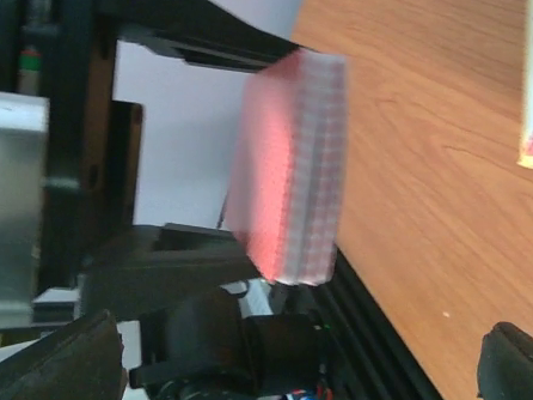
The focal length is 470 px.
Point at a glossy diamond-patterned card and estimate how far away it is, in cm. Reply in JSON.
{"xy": [287, 179], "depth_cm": 12.4}
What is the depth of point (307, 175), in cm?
12.5
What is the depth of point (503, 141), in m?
0.257
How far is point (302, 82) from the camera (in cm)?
12.3
